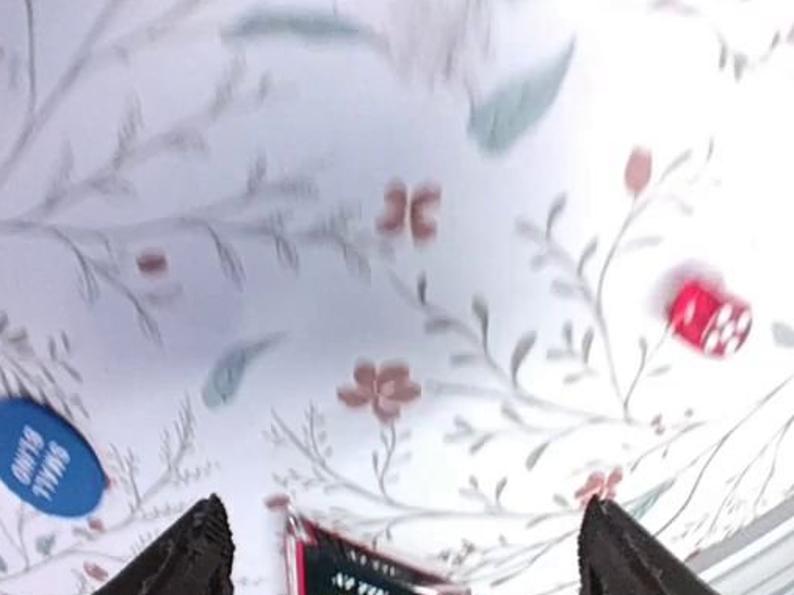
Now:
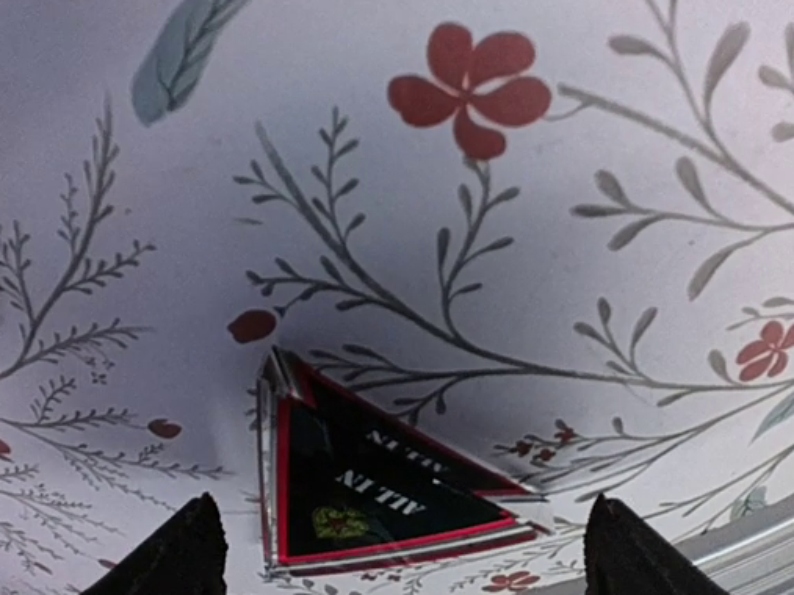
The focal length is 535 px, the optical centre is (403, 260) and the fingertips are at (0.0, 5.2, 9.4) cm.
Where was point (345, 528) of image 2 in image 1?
out of view
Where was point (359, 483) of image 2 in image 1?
[346, 580]
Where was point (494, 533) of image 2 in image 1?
out of view
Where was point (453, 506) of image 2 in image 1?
[407, 593]
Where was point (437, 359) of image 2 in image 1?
[382, 511]
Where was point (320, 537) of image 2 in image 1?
out of view
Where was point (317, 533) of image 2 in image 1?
out of view
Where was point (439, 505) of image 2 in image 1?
[398, 593]
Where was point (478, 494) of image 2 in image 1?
[421, 585]
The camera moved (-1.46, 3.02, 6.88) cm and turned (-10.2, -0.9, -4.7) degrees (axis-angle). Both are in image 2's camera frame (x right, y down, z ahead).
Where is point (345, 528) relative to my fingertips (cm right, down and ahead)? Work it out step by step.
Match in image 1: out of view, so can't triangulate
Estimated depth: about 9.8 cm
Right of the camera: about -1.2 cm
Down from the camera: about 5.4 cm
From the fingertips = (right, down, depth) - fingertips = (-1.2, 5.4, 9.8) - (0.0, 5.2, 9.4) = (-1.2, 0.2, 0.4) cm
Is that point where the fingertips would close? yes
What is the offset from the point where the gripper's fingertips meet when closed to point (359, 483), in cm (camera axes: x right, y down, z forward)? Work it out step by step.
Match in image 1: (346, 580)
Lens distortion: too large to triangulate
Estimated depth: about 9.3 cm
Right of the camera: about -0.8 cm
Down from the camera: about 4.1 cm
From the fingertips = (right, down, depth) - fingertips = (-0.8, 4.1, 9.3) - (0.0, 5.2, 9.4) = (-0.8, -1.1, -0.1) cm
Is that point where the fingertips would close? yes
